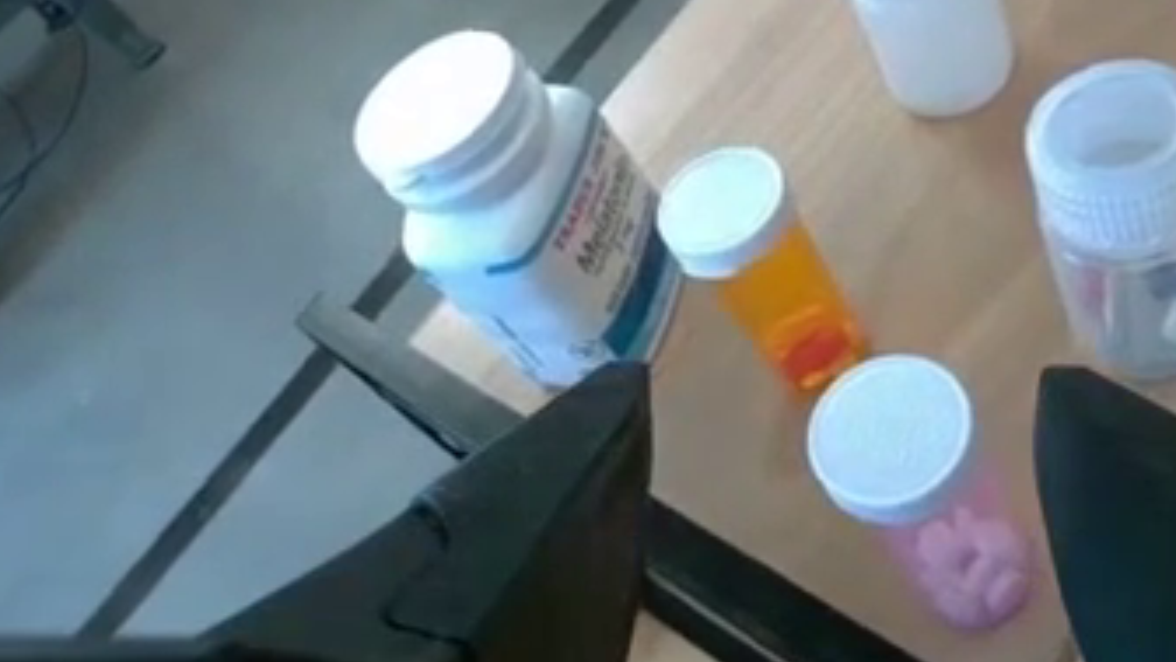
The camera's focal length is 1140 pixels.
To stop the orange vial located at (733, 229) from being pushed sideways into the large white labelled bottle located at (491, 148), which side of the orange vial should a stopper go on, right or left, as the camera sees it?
left
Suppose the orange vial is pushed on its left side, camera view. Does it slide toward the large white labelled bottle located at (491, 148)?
no
